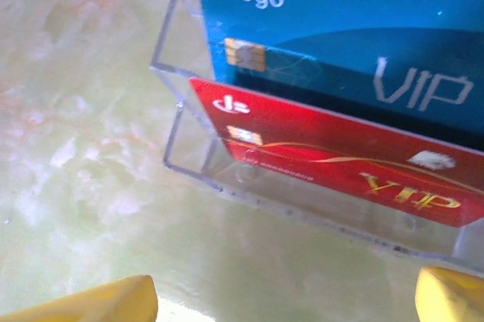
Prompt: If the robot grabbed at the view's centre and missed the blue card @ 363,61, on which side of the blue card @ 363,61 did that attempt land, left or right?
Response: left

Prompt: If this photo were flipped left-to-right, on which side would the blue card @ 363,61 appear, right or left?
Response: left

